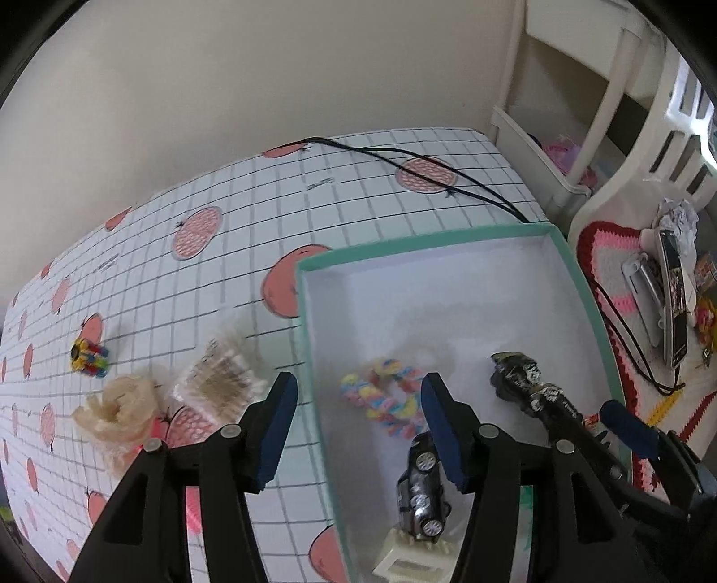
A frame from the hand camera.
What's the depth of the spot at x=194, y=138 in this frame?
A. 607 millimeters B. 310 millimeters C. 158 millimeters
B
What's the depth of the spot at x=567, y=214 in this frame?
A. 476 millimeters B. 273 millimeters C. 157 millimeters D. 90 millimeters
B
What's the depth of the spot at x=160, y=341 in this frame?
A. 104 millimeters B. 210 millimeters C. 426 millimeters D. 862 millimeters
B
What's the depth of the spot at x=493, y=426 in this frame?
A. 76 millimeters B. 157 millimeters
A
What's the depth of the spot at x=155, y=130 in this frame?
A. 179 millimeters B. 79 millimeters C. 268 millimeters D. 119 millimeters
C
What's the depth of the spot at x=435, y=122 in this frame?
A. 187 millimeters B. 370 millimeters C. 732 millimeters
B
